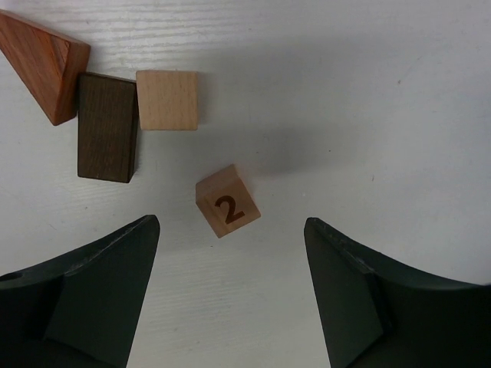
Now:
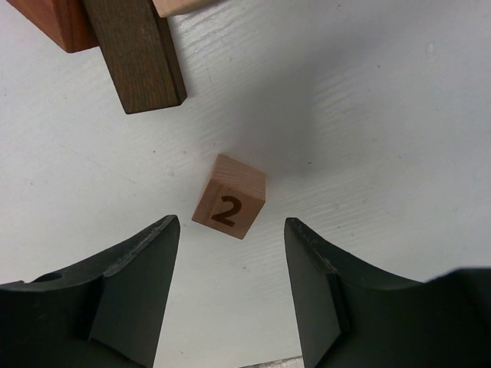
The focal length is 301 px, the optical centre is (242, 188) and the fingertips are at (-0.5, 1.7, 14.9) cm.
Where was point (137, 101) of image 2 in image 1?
[93, 171]
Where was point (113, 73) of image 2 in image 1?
[81, 145]
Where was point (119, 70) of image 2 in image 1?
[87, 145]
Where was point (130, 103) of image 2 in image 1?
[86, 170]
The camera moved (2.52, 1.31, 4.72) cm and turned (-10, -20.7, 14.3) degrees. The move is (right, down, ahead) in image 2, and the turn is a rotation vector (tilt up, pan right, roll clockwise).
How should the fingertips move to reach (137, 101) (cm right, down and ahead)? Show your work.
In image 1: (93, 171)
Lens distortion: small
Without the rotation = (93, 171) rotated by (10, 20.7, -14.3) degrees = (204, 143)
Shift in x = 204 − 137 = 67 px
Pixels from centre = 204 − 242 = -38 px
Depth = (focal length × move right − pixels from centre × move ahead) ÷ shift = (301 × 2.52 − (-38) × 4.72) ÷ 67 = (758.52 − (-179.36)) ÷ 67 = 937.88 ÷ 67 = 14.0 cm
Right of the camera = (x − centre x) × depth ÷ focal length = (137 − 242) × 14.0 ÷ 301 = -4.9 cm
Down from the camera = (y − centre y) × depth ÷ focal length = (101 − 188) × 14.0 ÷ 301 = -4.0 cm
Offset = (right, down, depth) − fingertips = (-4.9, -4.0, 14.0) − (-0.5, 1.7, 14.9) = (-4.4, -5.7, -0.9) cm
Between the fingers? no
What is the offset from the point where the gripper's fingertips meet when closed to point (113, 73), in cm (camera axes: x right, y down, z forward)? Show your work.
In image 1: (81, 145)
Lens distortion: small
Without the rotation = (81, 145) rotated by (10, 20.7, -14.3) degrees = (188, 123)
Shift in x = 188 − 113 = 75 px
Pixels from centre = 188 − 242 = -54 px
Depth = (focal length × move right − pixels from centre × move ahead) ÷ shift = (301 × 2.52 − (-54) × 4.72) ÷ 75 = (758.52 − (-254.88)) ÷ 75 = 1013.4 ÷ 75 = 13.5 cm
Right of the camera = (x − centre x) × depth ÷ focal length = (113 − 242) × 13.5 ÷ 301 = -5.8 cm
Down from the camera = (y − centre y) × depth ÷ focal length = (73 − 188) × 13.5 ÷ 301 = -5.2 cm
Offset = (right, down, depth) − fingertips = (-5.8, -5.2, 13.5) − (-0.5, 1.7, 14.9) = (-5.3, -6.9, -1.4) cm
Between the fingers? no
